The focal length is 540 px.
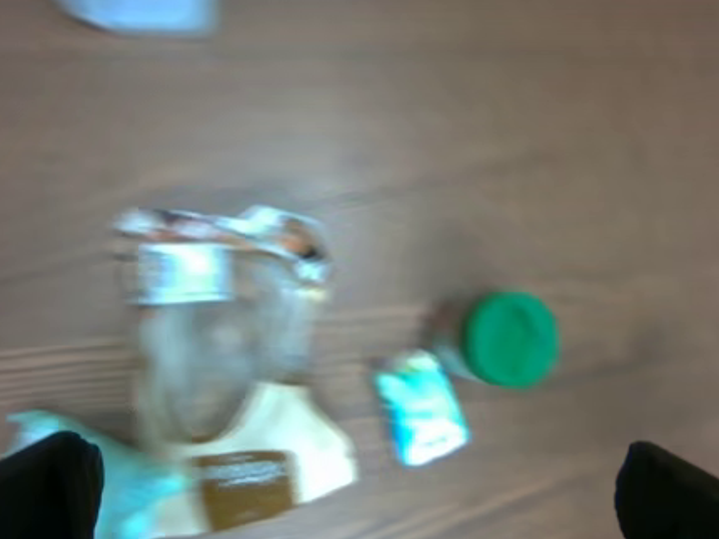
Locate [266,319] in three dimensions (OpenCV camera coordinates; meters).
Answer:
(-0.062, 0.033, 0.362)

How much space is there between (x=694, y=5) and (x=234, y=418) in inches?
22.82

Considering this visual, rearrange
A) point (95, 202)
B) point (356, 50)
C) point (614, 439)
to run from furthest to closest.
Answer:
point (614, 439) → point (356, 50) → point (95, 202)

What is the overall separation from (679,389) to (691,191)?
0.188m

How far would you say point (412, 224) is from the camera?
1.463ft

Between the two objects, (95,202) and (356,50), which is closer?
(95,202)

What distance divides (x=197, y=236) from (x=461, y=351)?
0.197m

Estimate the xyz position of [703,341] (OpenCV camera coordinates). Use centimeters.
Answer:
(32.2, 6.7, 50.6)

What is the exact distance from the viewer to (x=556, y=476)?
1.505 ft

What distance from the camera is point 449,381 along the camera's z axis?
17.41 inches

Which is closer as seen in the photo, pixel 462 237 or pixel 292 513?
pixel 292 513

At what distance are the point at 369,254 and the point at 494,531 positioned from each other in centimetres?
24.9

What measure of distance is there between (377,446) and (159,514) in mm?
166

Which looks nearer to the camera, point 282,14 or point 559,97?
point 282,14

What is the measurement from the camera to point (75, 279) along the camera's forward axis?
38.0 centimetres

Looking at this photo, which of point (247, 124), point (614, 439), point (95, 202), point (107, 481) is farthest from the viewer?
point (614, 439)

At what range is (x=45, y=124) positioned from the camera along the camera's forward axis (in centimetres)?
38.4

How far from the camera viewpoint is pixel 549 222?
47.7cm

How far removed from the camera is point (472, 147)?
1.526 feet

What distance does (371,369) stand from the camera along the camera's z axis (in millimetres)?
427

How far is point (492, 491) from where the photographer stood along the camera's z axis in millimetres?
444

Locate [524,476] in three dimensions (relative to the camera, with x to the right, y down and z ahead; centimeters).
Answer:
(13.8, 17.3, 45.2)

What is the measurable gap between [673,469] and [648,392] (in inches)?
18.34
